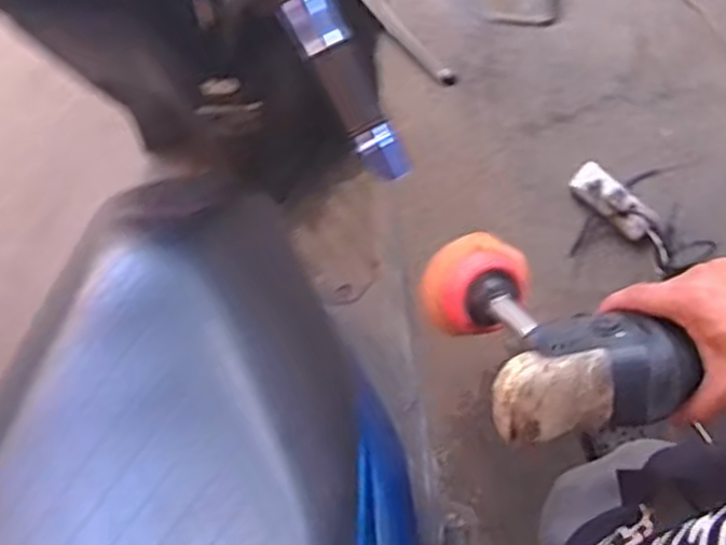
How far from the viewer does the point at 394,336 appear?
1.206 m

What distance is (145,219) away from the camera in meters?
0.736

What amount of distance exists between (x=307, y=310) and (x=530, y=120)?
0.886 m

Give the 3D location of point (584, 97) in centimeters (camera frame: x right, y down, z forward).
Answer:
(41.6, -32.9, 149.6)

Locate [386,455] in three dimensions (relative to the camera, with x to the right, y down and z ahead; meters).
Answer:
(0.024, 0.177, 0.785)

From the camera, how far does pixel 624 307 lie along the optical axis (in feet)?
1.782

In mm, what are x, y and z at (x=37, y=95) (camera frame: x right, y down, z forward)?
(-605, -331, 1596)

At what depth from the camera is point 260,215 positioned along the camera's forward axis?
2.593ft

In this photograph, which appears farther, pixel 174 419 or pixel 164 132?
pixel 164 132

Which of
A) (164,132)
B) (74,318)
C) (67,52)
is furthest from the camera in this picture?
(164,132)

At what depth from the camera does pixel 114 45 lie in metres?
0.973

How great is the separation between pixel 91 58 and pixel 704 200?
101.1 cm

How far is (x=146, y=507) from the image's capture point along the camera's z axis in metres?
0.591

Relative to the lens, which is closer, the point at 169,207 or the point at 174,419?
the point at 174,419

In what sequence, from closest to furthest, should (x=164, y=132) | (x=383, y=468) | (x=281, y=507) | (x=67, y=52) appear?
1. (x=281, y=507)
2. (x=383, y=468)
3. (x=67, y=52)
4. (x=164, y=132)

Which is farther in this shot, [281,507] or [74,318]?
[74,318]

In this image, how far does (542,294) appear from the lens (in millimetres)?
1374

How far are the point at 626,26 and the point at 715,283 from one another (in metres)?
1.223

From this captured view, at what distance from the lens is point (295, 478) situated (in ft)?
2.039

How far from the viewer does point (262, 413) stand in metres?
0.657

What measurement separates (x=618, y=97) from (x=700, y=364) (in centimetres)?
107.2

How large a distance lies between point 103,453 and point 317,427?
0.529 ft

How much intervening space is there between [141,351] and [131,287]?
0.199ft
